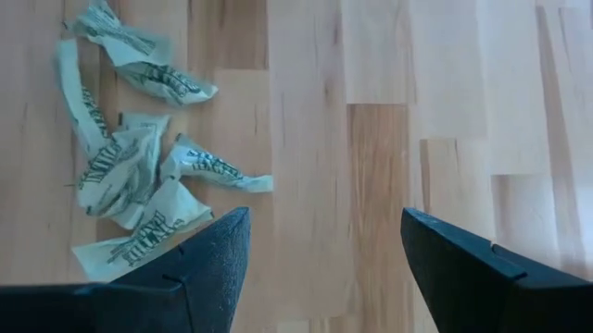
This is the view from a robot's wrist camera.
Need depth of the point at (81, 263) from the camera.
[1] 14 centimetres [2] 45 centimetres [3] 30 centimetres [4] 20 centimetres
1
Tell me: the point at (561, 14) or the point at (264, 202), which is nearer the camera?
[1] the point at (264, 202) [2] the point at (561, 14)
1
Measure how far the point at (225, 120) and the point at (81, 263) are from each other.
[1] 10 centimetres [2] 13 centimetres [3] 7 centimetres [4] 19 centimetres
1
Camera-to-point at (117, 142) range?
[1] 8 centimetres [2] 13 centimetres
2
